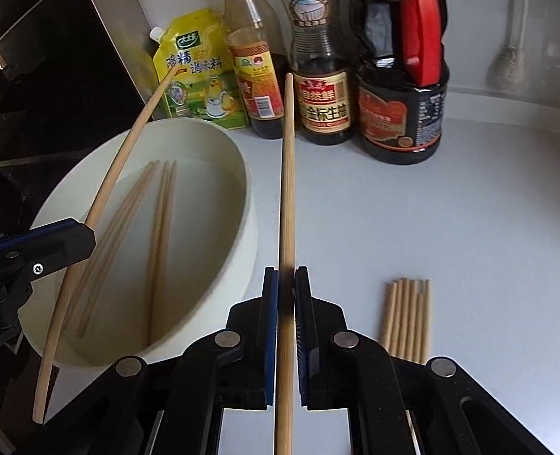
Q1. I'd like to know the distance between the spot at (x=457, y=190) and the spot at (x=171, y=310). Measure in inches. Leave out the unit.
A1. 12.2

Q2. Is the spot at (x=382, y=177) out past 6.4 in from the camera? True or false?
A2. True

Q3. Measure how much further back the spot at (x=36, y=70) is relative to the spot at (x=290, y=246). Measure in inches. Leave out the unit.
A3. 8.3

